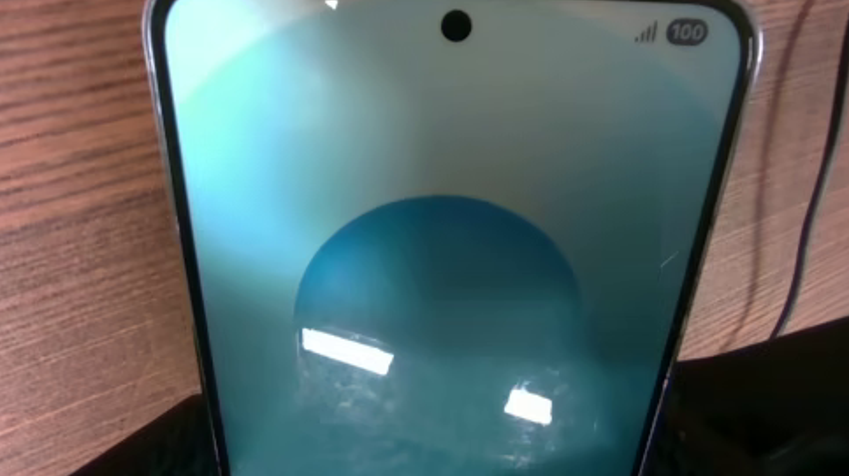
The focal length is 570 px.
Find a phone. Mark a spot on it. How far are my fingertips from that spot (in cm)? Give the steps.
Where the fingertips would meet: pixel (428, 426), depth ≈ 9.5 cm
Phone: pixel (445, 134), depth ≈ 6.9 cm
Ahead = object depth − fingertip depth = 6.9 − 9.5 = -2.6 cm
Right of the fingertips ≈ 0.2 cm
Down from the fingertips ≈ -4.5 cm
Straight-line distance = √(ahead² + right² + down²) = √((-2.6)² + 0.2² + (-4.5)²) = 5.2 cm
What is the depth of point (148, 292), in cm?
12.3
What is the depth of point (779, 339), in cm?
12.4
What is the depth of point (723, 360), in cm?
12.1
